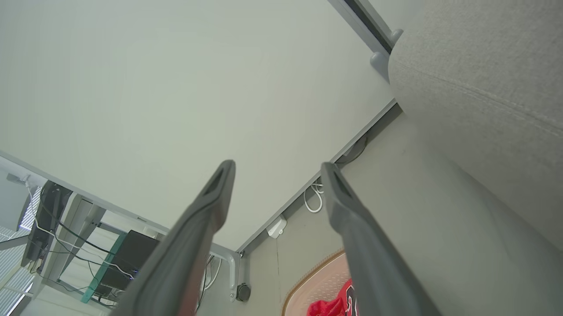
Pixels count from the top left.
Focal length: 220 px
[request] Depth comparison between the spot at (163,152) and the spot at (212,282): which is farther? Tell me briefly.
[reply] The spot at (212,282) is the more distant one.
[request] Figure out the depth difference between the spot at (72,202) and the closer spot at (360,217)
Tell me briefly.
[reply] Around 68.3 cm, I think.
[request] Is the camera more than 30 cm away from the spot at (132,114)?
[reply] Yep
